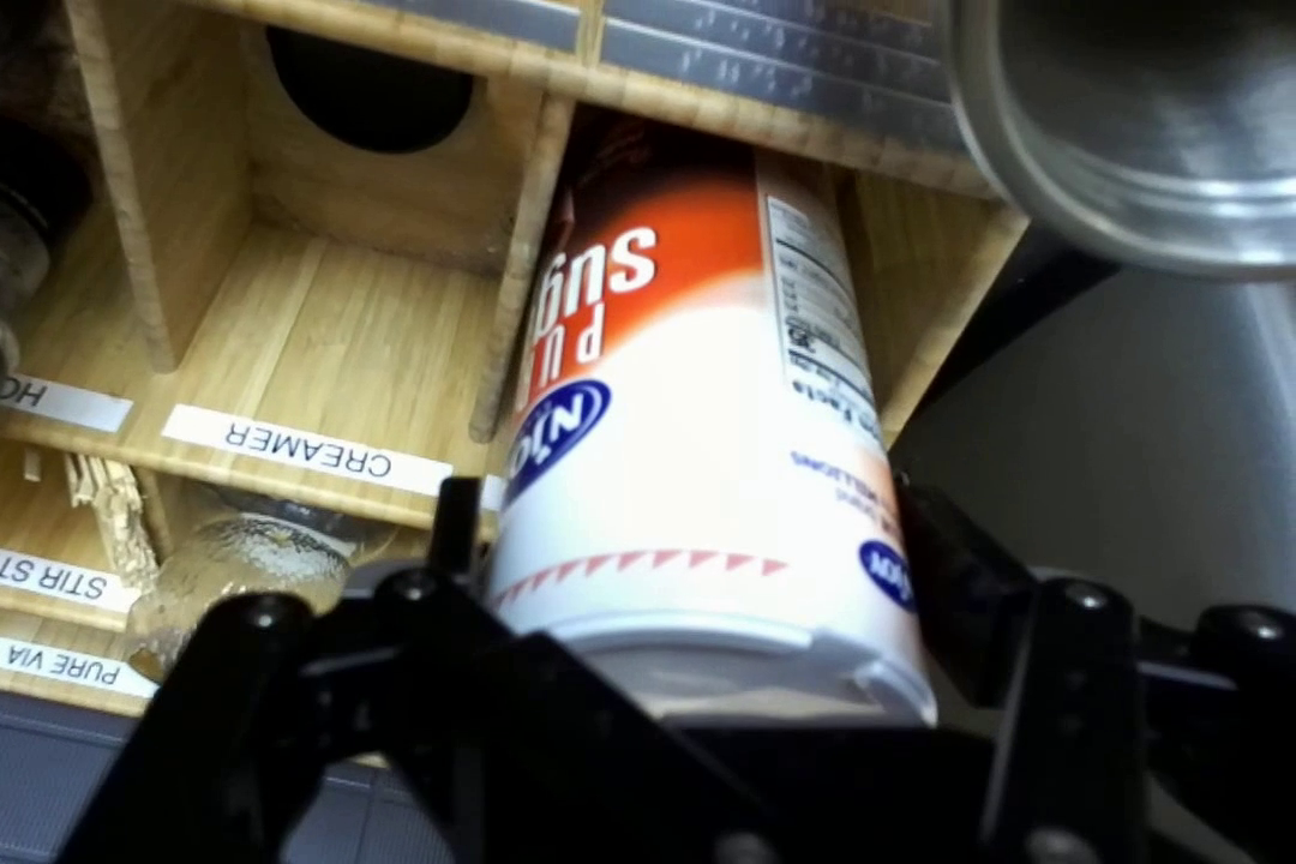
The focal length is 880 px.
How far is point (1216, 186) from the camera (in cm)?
10.3
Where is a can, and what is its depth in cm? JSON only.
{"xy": [696, 455], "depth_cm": 14.1}
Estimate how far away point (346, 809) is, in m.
0.379
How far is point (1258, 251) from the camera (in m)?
0.102
